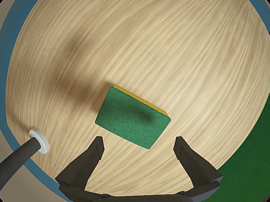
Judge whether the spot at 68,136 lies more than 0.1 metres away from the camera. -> Yep
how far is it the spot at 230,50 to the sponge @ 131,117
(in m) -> 0.247 metres
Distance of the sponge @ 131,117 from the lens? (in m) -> 0.143 metres
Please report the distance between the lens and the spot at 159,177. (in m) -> 0.220 metres
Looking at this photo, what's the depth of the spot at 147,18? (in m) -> 0.137 metres
